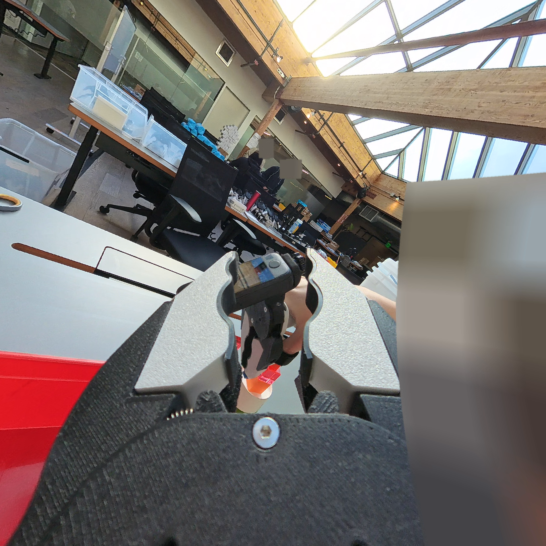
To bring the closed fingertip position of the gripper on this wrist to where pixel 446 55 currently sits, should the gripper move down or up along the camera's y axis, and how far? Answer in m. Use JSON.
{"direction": "up", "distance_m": 4.316}

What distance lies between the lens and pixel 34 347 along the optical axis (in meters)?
0.297

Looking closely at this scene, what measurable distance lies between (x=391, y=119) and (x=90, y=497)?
4474 mm

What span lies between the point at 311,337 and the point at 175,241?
1413mm

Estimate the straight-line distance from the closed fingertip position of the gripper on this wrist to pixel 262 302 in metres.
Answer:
0.097

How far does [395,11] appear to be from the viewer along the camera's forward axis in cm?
453.1

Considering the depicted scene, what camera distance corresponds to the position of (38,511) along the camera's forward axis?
0.141ft

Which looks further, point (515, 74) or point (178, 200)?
point (515, 74)

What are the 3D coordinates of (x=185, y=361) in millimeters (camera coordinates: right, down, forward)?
(-27, 27, 70)

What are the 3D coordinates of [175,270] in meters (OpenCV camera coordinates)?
(-0.272, -0.007, 0.641)

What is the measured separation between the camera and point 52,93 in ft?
11.711

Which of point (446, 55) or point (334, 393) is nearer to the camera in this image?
point (334, 393)

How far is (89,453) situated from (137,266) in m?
0.577

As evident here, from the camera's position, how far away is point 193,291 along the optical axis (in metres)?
0.098

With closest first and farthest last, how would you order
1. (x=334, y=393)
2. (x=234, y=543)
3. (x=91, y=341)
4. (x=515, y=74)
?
(x=234, y=543), (x=334, y=393), (x=91, y=341), (x=515, y=74)

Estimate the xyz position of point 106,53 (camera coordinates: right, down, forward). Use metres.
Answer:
(-1.695, -2.235, 2.328)

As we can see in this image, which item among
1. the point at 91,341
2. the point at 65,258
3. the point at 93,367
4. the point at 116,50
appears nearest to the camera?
the point at 93,367

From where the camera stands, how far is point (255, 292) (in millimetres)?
215

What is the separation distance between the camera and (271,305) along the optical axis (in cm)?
23.3

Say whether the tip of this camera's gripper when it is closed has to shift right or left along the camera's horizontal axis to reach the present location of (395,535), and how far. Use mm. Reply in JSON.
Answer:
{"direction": "right", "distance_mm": 21}

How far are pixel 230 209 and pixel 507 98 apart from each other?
9.671 feet

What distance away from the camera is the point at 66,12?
16.237 ft

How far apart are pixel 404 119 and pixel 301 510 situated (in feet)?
14.012

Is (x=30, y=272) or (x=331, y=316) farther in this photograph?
(x=30, y=272)

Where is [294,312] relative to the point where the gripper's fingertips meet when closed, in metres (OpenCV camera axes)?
(0.026, 0.060, 0.110)

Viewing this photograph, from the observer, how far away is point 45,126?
258.5 cm
